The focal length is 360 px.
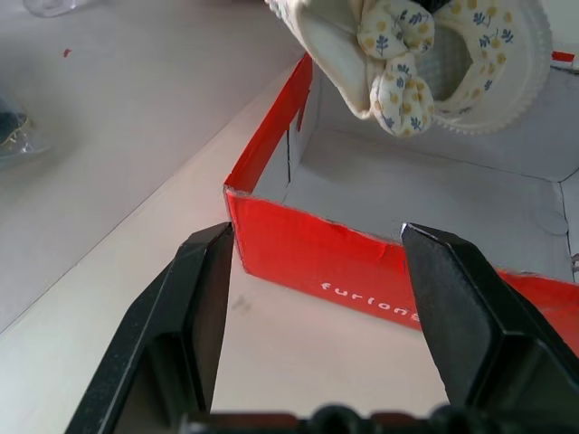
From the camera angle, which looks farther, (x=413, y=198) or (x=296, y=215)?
(x=413, y=198)

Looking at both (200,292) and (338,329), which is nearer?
(200,292)

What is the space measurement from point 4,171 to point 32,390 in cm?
17.6

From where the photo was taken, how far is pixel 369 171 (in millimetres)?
252

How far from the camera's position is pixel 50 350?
18.3 centimetres

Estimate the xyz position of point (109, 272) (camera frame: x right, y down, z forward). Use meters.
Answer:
(-0.106, 0.032, 0.209)

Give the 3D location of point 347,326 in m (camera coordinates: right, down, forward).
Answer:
(0.031, 0.057, 0.186)

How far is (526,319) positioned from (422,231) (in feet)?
0.11

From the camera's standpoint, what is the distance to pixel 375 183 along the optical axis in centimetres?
24.4

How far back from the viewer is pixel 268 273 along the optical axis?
0.20m

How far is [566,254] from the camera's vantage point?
0.702ft

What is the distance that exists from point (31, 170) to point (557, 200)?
14.72 inches

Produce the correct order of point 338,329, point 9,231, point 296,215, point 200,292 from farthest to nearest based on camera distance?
point 9,231 → point 338,329 → point 296,215 → point 200,292

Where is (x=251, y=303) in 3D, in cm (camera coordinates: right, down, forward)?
(-2.1, 4.6, 19.2)

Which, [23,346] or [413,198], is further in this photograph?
[413,198]

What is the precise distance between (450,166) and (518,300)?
0.684ft

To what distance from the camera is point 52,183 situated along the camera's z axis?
0.25m

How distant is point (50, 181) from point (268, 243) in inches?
7.39

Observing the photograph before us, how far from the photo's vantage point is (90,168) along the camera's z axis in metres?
0.26

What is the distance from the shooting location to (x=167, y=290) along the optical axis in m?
0.07

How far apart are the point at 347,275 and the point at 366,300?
0.073ft

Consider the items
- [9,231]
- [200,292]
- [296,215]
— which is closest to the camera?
[200,292]

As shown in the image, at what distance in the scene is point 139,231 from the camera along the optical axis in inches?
8.90
